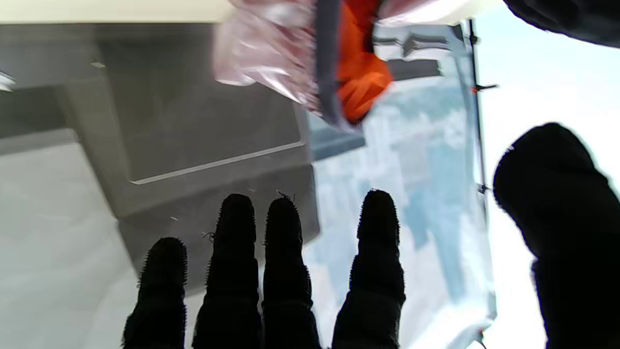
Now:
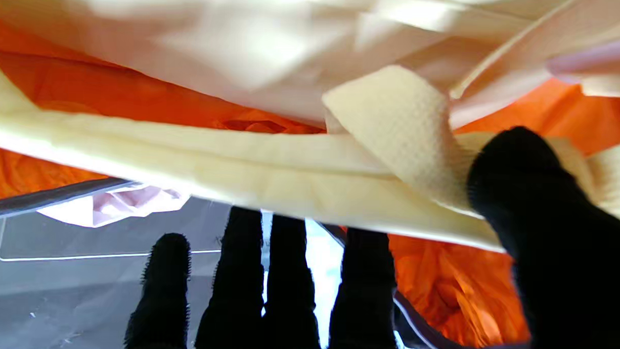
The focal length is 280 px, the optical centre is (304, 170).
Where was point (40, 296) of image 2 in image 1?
[176, 202]
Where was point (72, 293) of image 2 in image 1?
[198, 196]
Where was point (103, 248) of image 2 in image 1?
[207, 157]
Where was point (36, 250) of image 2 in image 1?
[159, 168]
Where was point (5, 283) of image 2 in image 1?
[148, 197]
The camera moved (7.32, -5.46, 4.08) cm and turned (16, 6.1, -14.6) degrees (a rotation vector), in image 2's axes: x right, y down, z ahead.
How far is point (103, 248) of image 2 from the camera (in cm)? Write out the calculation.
Same point in image 1: (207, 157)
Lens distortion: small
Without the rotation = (207, 157) rotated by (-16, -6.1, 14.6) degrees = (167, 207)
Shift in x = 167 − 103 = 64 px
Pixels from centre = 167 − 304 = -137 px
Depth = (focal length × move right − pixels from centre × move ahead) / shift = (280 × 7.32 − (-137) × 4.08) / 64 = (2049.6 − (-558.96)) / 64 = 2608.56 / 64 = 40.8 cm
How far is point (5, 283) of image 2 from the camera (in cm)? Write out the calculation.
Same point in image 1: (148, 197)
Lens distortion: too large to triangulate
Depth ≈ 34.3 cm
